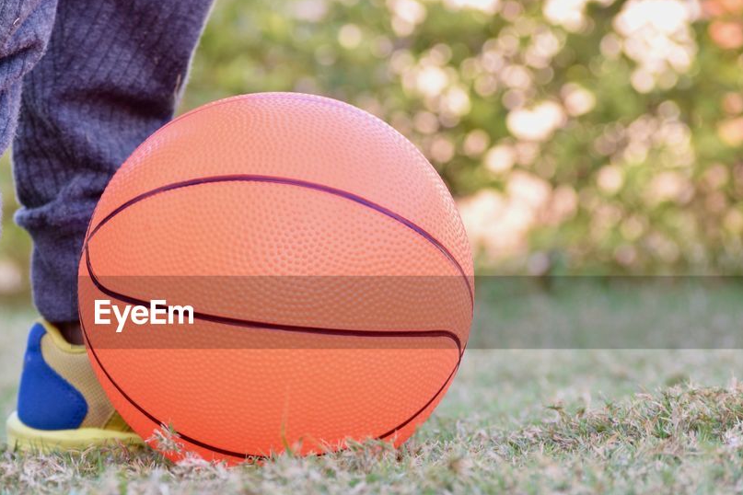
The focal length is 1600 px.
nearest to cam (the orange basketball @ (277, 281)|the yellow sneaker sole @ (63, 438)) = the orange basketball
closer to camera (the spot at (155, 55) vs the spot at (406, 302)) = the spot at (406, 302)
the spot at (394, 190) vs the spot at (40, 380) closest = the spot at (394, 190)
